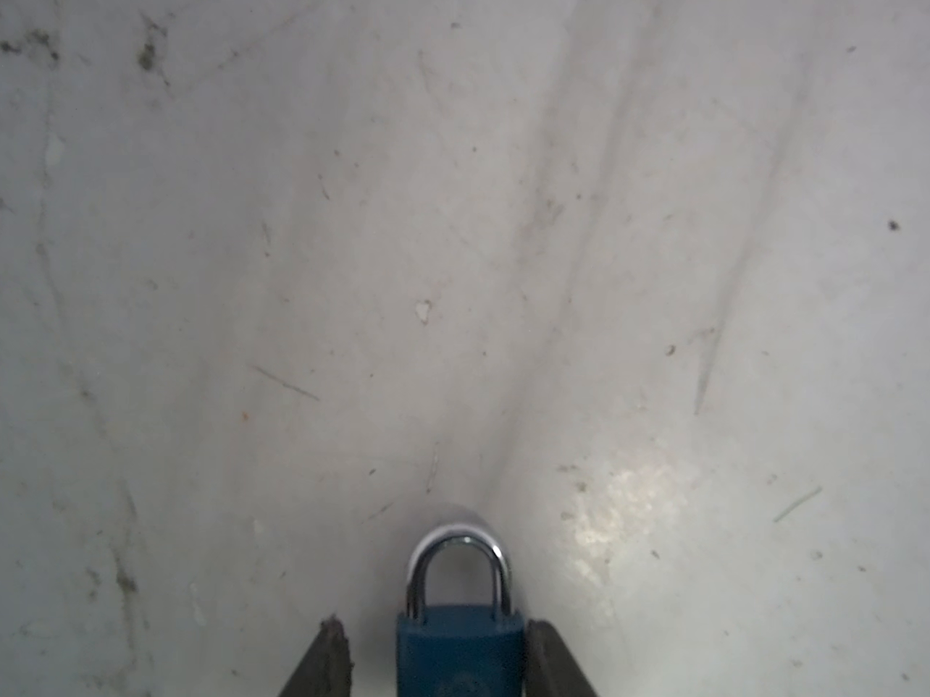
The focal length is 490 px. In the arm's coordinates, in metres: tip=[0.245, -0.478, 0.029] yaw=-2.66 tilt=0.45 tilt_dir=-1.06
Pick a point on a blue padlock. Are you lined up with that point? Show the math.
Blue padlock: pixel (456, 690)
Going straight down, the gripper lands at: (437, 656)
Offset right in the image ≈ 0.004 m
Offset up in the image ≈ -0.004 m
Image right, in the arm's axes = (cos(yaw), sin(yaw)) = (cos(-2.66), sin(-2.66)) = (-0.886, -0.463)
Image up, in the arm's axes = (-sin(yaw), cos(yaw)) = (0.463, -0.886)
Move = offset right × image right + offset up × image up = 0.004 × (-0.886, -0.463) + (-0.004) × (0.463, -0.886) = (-0.005, 0.002) m
New position = tip + move = (0.245, -0.478) + (-0.005, 0.002) = (0.240, -0.476) m
Length of the move = √((-0.005)² + 0.002²) = 0.005 m
Lined up (within 0.02 m)? 0.005 < 0.02, so yes
